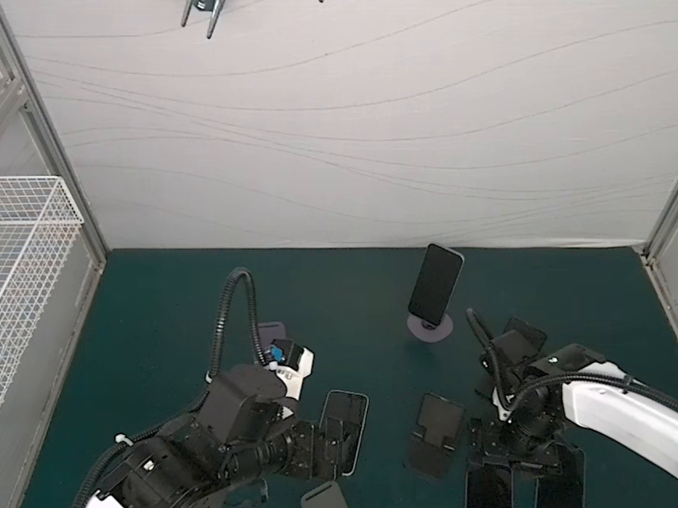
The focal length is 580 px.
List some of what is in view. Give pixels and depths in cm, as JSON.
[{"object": "dark centre stand", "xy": [433, 441], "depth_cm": 91.5}, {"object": "back centre phone", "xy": [438, 275], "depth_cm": 100.2}]
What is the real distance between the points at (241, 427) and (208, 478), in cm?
5.4
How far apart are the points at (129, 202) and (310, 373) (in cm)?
70.5
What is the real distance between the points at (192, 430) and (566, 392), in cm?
38.6
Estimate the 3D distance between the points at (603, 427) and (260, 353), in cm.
36.3
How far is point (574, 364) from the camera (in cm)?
64.9
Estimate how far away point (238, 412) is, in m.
0.511
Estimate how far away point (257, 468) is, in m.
0.576
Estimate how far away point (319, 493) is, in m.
0.802
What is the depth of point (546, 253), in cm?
127.5
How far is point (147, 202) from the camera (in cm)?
117.1
